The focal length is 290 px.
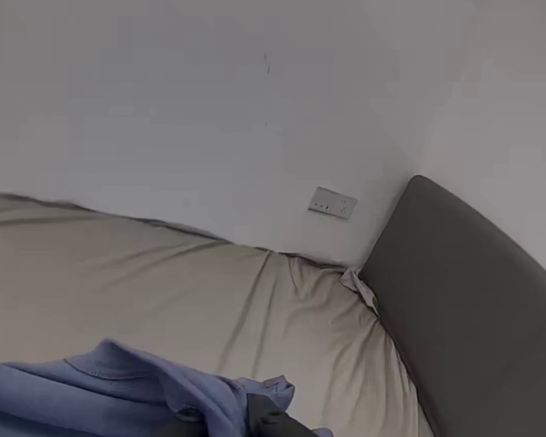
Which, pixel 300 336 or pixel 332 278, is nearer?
pixel 300 336

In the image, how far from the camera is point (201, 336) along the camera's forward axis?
62.4cm

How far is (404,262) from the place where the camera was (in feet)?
3.179

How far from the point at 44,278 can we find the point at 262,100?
821 millimetres

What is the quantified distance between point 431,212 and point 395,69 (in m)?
0.502

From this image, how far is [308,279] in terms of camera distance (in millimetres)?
1039

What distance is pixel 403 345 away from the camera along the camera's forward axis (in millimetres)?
830

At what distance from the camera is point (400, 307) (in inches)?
35.84

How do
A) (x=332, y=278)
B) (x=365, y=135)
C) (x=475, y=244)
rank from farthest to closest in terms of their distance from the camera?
(x=332, y=278), (x=365, y=135), (x=475, y=244)

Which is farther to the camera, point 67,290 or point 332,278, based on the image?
point 332,278

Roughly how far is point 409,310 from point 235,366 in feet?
1.995

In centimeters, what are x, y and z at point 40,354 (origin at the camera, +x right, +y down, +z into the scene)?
(-46.2, 25.1, 40.2)

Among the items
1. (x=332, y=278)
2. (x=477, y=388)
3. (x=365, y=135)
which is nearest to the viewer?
(x=477, y=388)

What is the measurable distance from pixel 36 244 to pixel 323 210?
3.269 ft

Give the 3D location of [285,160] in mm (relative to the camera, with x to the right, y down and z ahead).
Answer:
(45, -199, 1000)

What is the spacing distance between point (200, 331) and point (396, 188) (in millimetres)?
911

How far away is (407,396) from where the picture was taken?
66.6cm

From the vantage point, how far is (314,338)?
0.764 meters

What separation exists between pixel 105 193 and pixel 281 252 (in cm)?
71.2

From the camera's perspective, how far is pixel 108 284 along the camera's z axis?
0.657 metres

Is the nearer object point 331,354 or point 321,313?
point 331,354

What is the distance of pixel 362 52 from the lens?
0.869 metres

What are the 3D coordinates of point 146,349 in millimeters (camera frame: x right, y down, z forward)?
(-268, 273, 532)
